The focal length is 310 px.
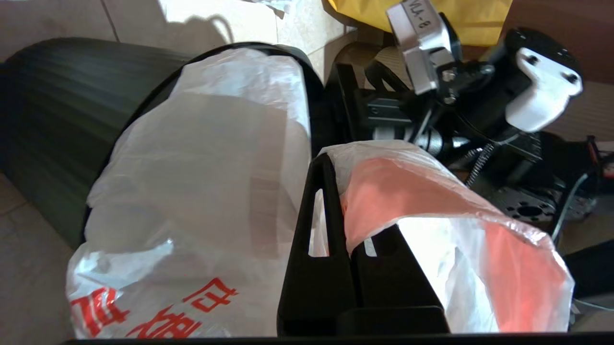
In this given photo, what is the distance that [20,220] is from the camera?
383 mm

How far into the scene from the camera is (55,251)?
42.7 centimetres

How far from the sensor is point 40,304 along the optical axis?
43.2 cm

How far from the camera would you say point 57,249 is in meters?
0.429

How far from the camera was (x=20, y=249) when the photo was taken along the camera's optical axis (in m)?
0.390

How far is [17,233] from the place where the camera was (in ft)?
1.257

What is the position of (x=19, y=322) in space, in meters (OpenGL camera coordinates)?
(-0.384, -0.196, -0.417)

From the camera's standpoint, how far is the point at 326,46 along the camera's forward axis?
690 mm

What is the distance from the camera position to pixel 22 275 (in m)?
0.402

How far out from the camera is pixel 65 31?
33.6 centimetres
